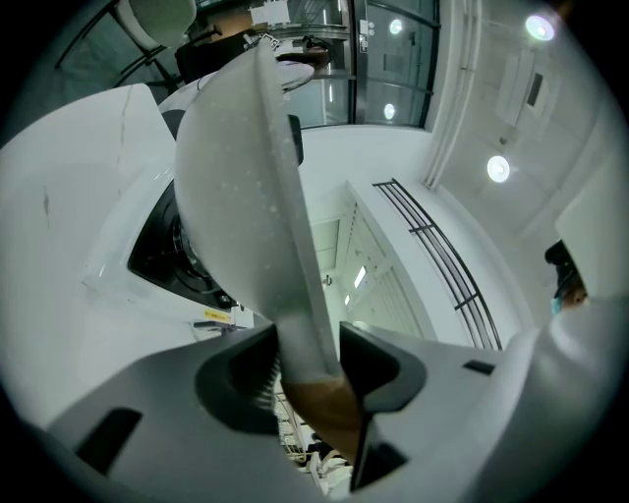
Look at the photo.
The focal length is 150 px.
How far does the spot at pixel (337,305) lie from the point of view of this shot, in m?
That's 6.163 m.
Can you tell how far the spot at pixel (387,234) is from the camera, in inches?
It's roughly 86.8 in from the lens.
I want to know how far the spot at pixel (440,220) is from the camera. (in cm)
It's about 253.6 cm away.
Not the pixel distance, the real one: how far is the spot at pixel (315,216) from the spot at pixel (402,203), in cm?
Roughly 203.6 cm.
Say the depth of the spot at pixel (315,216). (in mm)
It's about 3700 mm away.
